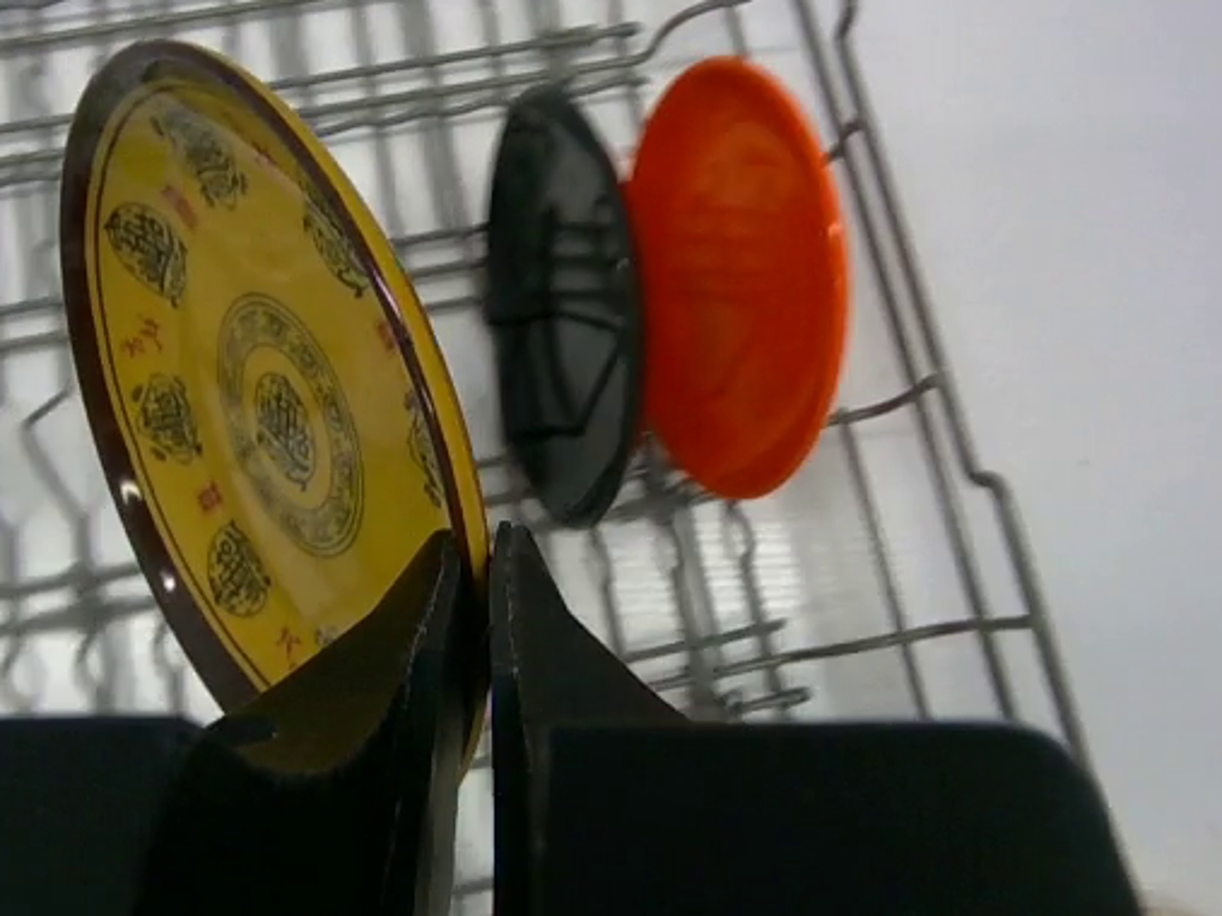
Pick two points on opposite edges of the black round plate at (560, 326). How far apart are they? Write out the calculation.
Physical size ≈ 14.6 cm
Edges: (562, 87), (562, 526)
Size in the image = 526 - 87 = 439 px
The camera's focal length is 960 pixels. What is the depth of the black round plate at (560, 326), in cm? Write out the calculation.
Distance from the camera = focal length * physical size / size in the image = 960 * 14.6 / 439 = 31.9 cm
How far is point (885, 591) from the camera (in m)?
0.383
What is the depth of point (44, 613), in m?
0.375
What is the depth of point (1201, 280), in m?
0.418
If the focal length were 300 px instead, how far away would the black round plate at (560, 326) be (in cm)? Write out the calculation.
Distance from the camera = focal length * physical size / size in the image = 300 * 14.6 / 439 = 10.0 cm
